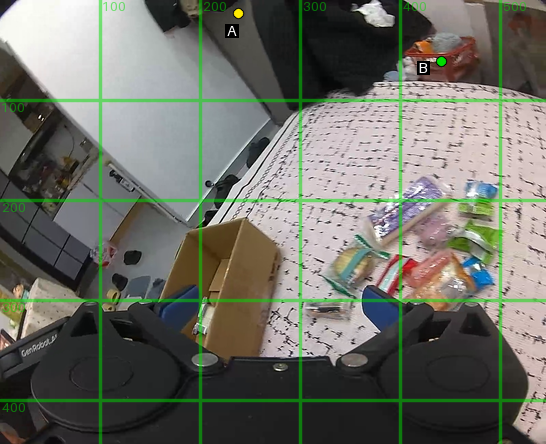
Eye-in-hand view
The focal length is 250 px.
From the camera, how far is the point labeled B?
14.6in.
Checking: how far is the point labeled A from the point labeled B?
43.0in.
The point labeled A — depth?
37.8in.
